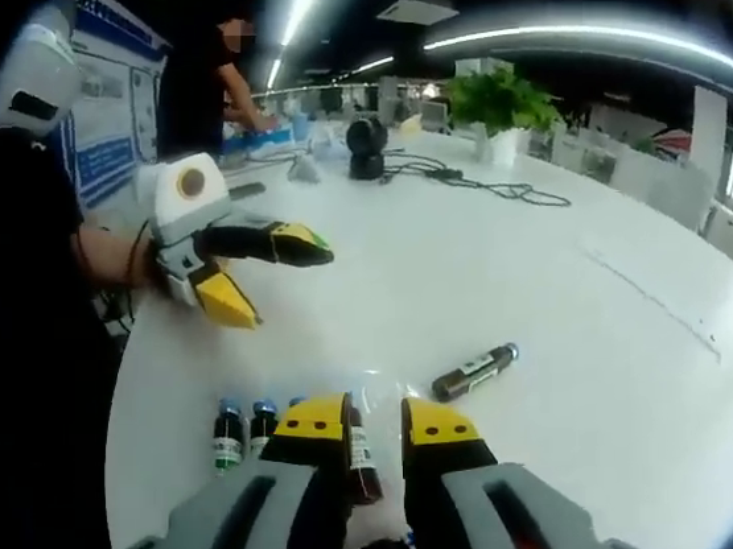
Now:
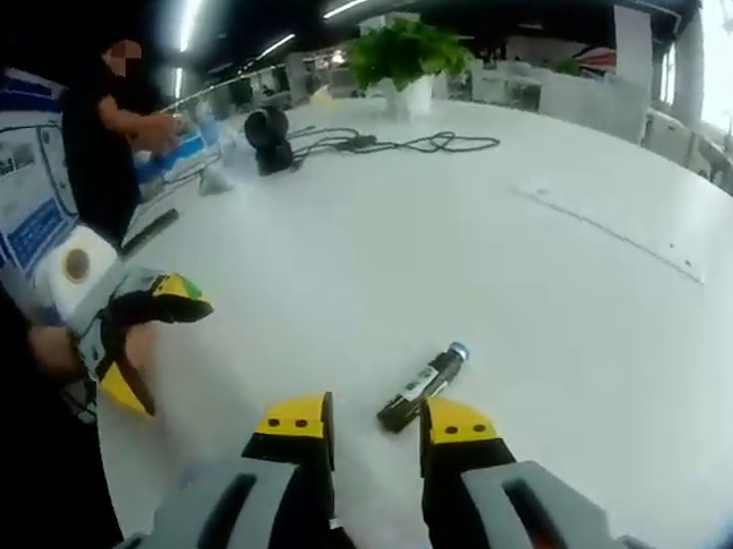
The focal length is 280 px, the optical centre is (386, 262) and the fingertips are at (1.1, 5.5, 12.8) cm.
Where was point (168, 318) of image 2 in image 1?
[271, 258]
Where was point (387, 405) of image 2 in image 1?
[445, 375]
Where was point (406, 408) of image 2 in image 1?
[458, 380]
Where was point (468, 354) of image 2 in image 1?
[518, 354]
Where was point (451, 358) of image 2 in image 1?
[504, 352]
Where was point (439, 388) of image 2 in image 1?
[489, 373]
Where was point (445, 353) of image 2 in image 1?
[501, 347]
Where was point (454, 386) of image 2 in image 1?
[500, 377]
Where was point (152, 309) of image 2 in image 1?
[255, 247]
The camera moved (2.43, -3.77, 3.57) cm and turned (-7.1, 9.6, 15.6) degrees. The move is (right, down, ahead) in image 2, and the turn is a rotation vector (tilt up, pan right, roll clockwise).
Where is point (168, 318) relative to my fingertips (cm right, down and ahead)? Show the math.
Same point in image 1: (271, 258)
Lens distortion: too large to triangulate
Depth by eye ≈ 13.5 cm
Right of the camera ≈ -13.8 cm
Down from the camera ≈ 3.6 cm
Offset = (right, down, depth) - fingertips = (-13.8, 3.6, 13.5) - (1.1, 5.5, 12.8) = (-14.9, -1.9, 0.7) cm
Would the fingertips close on that exact spot? no
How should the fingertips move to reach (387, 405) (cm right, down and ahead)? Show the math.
Same point in image 1: (445, 375)
Lens distortion: too large to triangulate
Depth by eye ≈ 14.4 cm
Right of the camera ≈ 0.1 cm
Down from the camera ≈ 8.1 cm
Offset = (right, down, depth) - fingertips = (0.1, 8.1, 14.4) - (1.1, 5.5, 12.8) = (-1.0, 2.6, 1.6) cm
Would the fingertips close on that exact spot? no
